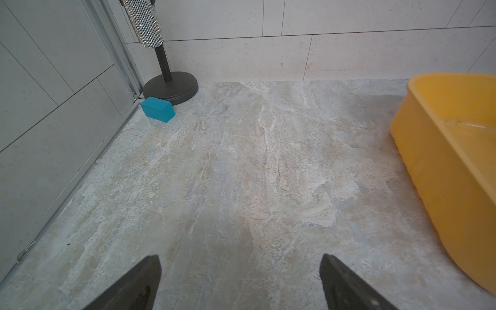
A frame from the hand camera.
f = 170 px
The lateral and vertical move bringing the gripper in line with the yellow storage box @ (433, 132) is twenty centimetres to the right and three centimetres up.
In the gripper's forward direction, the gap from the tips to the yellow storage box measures eleven centimetres.
